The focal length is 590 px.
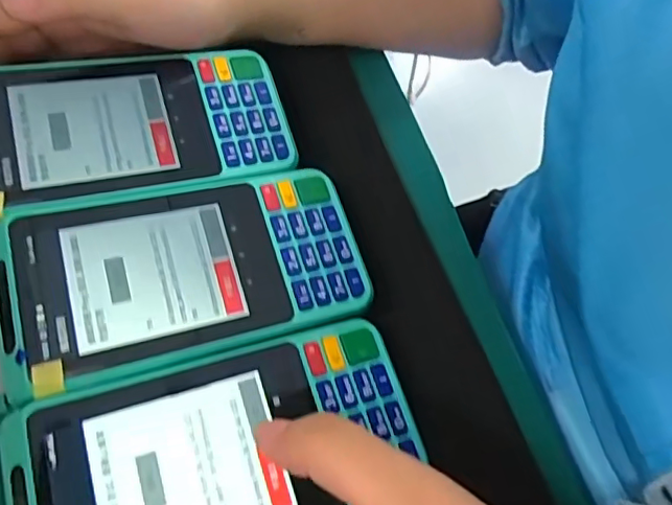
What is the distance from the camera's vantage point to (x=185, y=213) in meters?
0.25

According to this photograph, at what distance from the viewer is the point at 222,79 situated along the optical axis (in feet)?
0.94

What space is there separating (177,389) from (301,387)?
0.05m

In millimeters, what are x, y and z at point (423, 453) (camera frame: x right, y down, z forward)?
(35, 79, 243)

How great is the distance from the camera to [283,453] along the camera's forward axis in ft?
0.60

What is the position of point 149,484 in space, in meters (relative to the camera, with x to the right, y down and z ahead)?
(-0.064, 0.080, 0.209)

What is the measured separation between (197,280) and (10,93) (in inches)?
4.68

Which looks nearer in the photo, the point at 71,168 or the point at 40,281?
the point at 40,281

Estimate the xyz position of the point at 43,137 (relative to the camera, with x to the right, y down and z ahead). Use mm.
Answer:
(-127, -50, 250)

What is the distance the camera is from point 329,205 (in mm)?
274

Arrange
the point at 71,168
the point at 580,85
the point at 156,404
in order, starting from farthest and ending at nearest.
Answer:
the point at 71,168
the point at 156,404
the point at 580,85

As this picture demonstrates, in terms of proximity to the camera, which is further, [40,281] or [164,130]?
[164,130]

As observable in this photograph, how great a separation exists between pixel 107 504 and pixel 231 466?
0.04 meters

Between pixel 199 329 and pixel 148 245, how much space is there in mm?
41

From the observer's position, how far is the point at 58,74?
0.26m

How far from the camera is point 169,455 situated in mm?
216

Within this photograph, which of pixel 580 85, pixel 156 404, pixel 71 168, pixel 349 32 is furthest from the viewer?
pixel 349 32

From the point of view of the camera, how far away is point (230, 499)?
8.51 inches

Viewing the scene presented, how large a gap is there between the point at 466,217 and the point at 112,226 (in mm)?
345

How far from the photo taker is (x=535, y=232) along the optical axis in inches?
13.96

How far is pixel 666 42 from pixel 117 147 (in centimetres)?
21.3

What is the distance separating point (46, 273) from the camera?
0.740 feet
